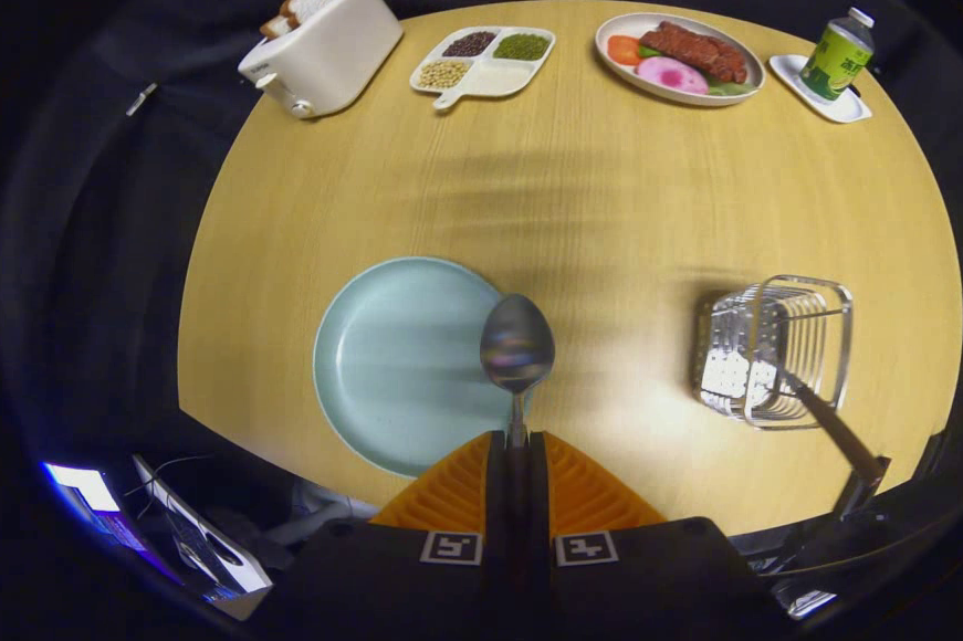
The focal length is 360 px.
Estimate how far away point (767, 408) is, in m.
0.240
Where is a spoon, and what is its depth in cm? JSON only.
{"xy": [527, 353], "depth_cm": 15.7}
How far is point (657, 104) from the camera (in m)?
0.322
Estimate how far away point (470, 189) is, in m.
0.337
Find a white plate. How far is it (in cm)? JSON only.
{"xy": [498, 76], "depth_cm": 35.1}
